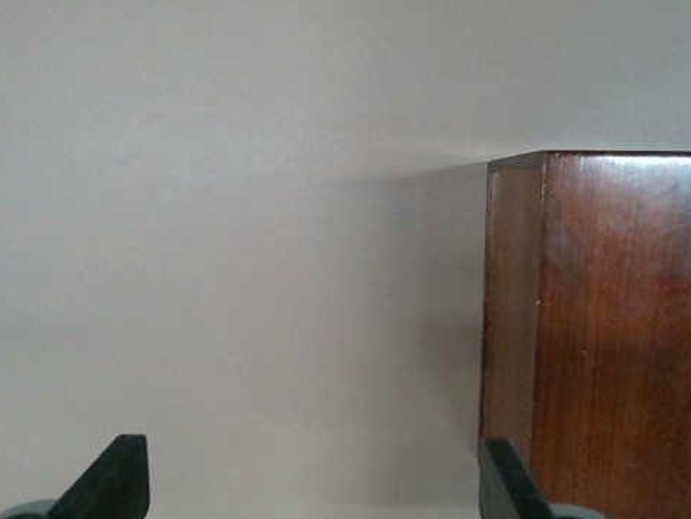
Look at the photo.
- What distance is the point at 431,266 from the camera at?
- 63.8 centimetres
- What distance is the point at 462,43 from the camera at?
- 60.7 centimetres
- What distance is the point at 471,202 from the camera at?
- 62.7 centimetres
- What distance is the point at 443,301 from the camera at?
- 64.2 centimetres
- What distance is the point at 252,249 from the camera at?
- 64.7 centimetres
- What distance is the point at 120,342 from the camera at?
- 66.9 centimetres
